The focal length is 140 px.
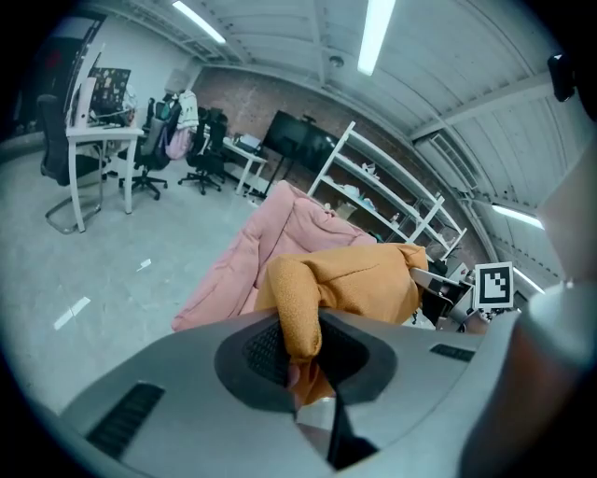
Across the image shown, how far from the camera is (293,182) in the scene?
2.835m

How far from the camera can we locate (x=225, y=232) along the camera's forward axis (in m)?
1.470

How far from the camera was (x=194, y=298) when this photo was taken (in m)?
0.294

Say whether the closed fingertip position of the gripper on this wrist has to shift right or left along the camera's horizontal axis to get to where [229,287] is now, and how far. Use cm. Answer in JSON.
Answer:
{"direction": "left", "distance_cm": 22.7}

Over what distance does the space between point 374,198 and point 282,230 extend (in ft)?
8.639

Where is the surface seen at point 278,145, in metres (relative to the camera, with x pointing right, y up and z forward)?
(-0.396, 1.632, 2.239)

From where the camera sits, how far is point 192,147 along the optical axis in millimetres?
1556

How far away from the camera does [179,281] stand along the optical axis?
78.3cm

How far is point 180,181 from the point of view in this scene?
163.8 cm

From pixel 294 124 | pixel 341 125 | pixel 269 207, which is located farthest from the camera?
pixel 341 125

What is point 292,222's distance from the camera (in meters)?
0.690

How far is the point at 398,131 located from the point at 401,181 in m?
0.992

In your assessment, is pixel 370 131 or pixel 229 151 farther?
pixel 229 151

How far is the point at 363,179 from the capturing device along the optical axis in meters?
2.468

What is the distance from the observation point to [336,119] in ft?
7.344

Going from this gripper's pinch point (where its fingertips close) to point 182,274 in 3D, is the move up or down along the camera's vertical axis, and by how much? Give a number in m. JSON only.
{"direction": "down", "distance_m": 0.219}

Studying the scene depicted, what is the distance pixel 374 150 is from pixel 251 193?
90.76 inches

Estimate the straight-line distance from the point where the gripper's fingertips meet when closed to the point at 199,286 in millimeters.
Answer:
377

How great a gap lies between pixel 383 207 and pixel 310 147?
1.886 meters

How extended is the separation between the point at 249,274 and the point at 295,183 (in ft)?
8.737

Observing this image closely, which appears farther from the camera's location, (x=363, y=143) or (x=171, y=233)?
(x=363, y=143)

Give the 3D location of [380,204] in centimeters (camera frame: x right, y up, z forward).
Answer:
(163.8, 66.0, 265.6)

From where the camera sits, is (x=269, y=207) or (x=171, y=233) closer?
(x=269, y=207)

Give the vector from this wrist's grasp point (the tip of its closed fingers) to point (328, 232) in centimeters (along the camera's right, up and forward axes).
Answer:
(13.6, 7.3, 60.2)

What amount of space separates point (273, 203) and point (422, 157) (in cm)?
321.1

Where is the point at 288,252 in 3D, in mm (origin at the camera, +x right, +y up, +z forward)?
(-58, -77, 681)

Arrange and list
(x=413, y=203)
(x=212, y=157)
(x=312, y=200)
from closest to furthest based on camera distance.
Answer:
(x=312, y=200), (x=212, y=157), (x=413, y=203)
